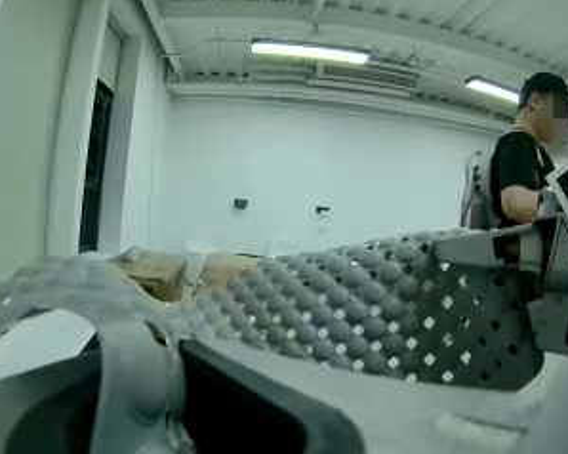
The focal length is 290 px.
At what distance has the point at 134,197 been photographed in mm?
2395

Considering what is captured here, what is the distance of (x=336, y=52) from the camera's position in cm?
247.1

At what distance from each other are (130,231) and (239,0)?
2319 mm

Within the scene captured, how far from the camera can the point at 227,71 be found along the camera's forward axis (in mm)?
3397

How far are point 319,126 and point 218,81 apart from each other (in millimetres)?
1429

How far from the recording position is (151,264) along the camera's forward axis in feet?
5.640

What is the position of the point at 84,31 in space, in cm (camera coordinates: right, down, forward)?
(-117.0, -128.7, 128.7)

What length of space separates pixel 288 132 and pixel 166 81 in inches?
65.94

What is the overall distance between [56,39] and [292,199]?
10.172 ft

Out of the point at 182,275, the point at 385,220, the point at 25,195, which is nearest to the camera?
the point at 25,195

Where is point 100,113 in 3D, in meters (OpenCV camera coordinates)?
(-1.508, -0.989, 1.984)

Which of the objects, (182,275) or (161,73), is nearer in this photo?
(182,275)

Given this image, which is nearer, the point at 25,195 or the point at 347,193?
the point at 25,195

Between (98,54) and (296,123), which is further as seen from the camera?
(296,123)

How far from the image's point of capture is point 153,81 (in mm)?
2526

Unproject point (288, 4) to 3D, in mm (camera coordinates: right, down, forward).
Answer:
(183, -1870, 2166)

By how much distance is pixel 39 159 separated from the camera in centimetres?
117.6

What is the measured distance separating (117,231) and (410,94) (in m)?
3.783

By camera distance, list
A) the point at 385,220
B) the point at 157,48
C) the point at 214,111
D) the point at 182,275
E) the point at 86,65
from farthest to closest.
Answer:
the point at 385,220 → the point at 214,111 → the point at 157,48 → the point at 182,275 → the point at 86,65

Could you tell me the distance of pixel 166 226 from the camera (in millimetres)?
3432

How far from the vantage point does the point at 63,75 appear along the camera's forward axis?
126.6 cm

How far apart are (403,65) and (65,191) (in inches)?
133.95

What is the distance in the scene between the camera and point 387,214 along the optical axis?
4068 mm
